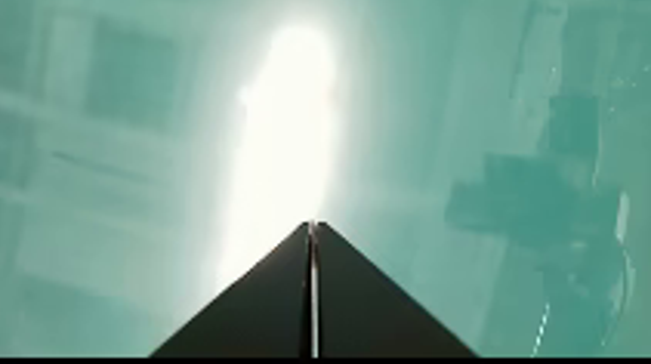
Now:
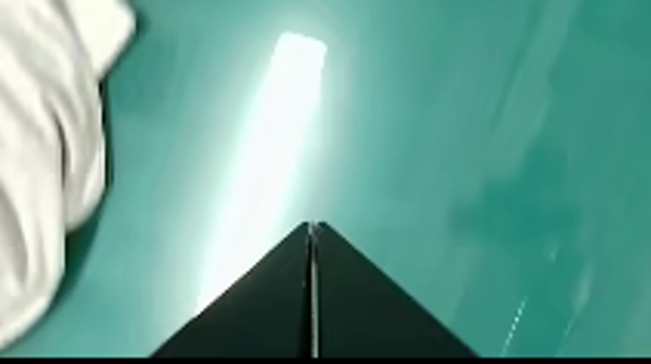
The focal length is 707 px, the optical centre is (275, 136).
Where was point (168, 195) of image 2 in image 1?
[98, 240]
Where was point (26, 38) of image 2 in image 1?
out of view
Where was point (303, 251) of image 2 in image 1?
on the gripper
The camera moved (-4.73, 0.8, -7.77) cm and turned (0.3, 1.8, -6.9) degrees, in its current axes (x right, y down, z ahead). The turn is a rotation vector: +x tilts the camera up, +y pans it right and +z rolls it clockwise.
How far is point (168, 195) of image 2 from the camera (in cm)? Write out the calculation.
Same point in image 1: (98, 240)
Lens distortion: small
Without the rotation = (98, 240) rotated by (-0.3, -1.8, 6.9) degrees = (63, 221)
Disparity in x = 63 - 168 = -105 px
Pixels from centre = 63 - 275 = -212 px
Depth = (focal length * move right - pixels from centre * move ahead) / disparity = (707 * (-4.73) - (-212) * (-7.77)) / (-105) = (-3344.11 - 1647.24) / (-105) = -4991.35 / (-105) = 47.5 cm
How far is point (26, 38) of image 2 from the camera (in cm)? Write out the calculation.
Same point in image 1: out of view, so can't triangulate
Depth by eye ≈ 48.8 cm
